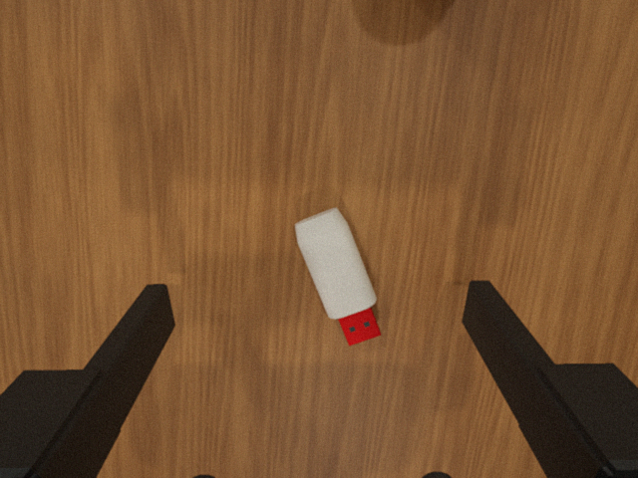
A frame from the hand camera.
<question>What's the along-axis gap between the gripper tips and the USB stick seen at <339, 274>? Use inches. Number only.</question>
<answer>0.2</answer>
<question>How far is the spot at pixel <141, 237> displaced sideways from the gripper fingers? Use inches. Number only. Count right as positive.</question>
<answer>-2.5</answer>
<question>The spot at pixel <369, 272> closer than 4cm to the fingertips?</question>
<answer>yes</answer>
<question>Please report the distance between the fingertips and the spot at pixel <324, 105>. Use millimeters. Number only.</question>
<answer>64</answer>
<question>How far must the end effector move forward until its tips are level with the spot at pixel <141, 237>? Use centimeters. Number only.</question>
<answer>2.1</answer>
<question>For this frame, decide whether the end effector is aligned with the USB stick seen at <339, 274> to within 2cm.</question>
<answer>yes</answer>
